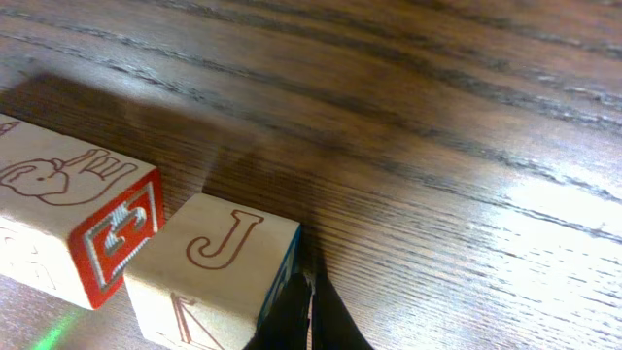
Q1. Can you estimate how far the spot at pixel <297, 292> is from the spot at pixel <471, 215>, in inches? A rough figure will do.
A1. Close to 2in.

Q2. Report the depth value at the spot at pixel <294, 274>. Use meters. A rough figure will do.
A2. About 0.09m.

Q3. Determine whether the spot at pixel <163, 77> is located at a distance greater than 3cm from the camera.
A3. Yes.

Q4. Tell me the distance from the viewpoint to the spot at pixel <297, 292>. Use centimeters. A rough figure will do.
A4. Looks like 8cm.

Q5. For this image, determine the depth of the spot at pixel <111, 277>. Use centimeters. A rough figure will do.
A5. Looks like 8cm.

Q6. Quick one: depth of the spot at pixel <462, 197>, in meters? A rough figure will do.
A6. About 0.07m from the camera.

